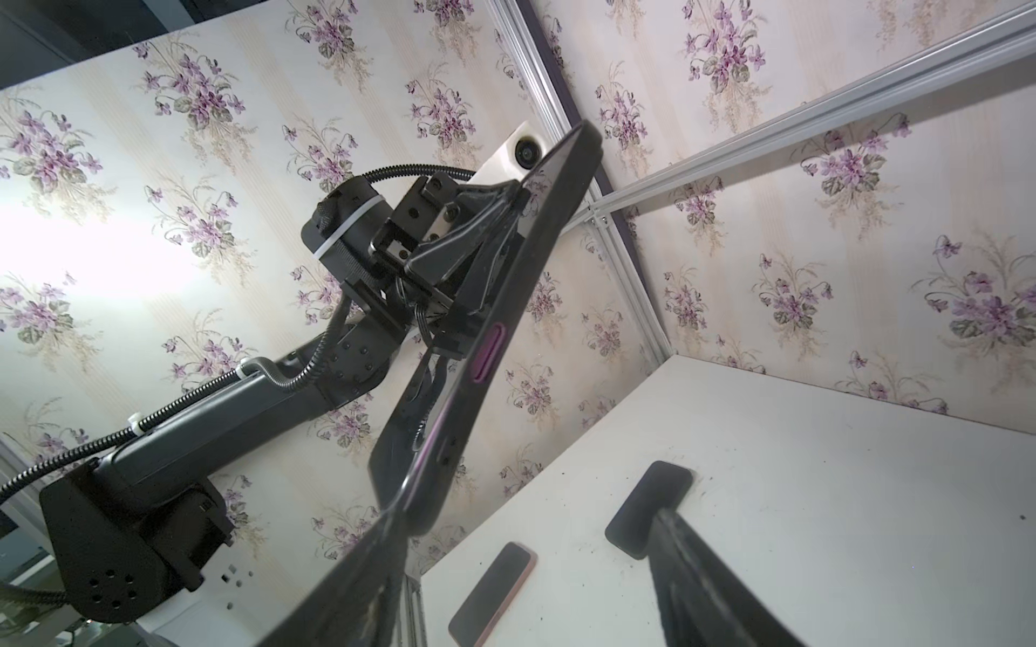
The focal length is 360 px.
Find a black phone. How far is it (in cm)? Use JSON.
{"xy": [663, 486], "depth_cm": 56.4}
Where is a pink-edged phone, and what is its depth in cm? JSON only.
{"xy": [483, 607], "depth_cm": 54.7}
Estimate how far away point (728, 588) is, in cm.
6.7
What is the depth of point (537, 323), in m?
0.82
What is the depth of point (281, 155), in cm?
62.1
